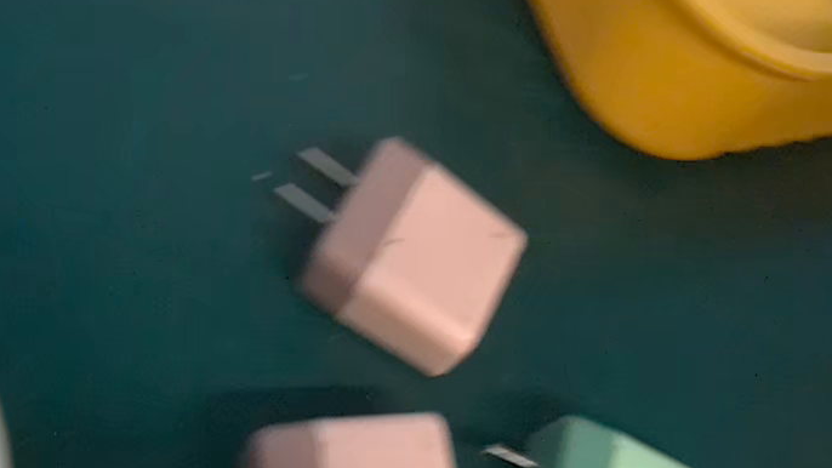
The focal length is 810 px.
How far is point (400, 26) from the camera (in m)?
0.25
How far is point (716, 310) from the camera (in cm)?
25.6
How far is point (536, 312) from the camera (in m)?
0.23
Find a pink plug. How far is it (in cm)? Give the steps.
Location: (415, 252)
Opposite edges: (341, 322), (441, 167)
Size in the image = √((441 - 341)² + (322 - 167)²) = 184 px
Physical size ≈ 4.4 cm
Distance = focal length × physical size / size in the image = 810 × 4.4 / 184 = 19.4 cm
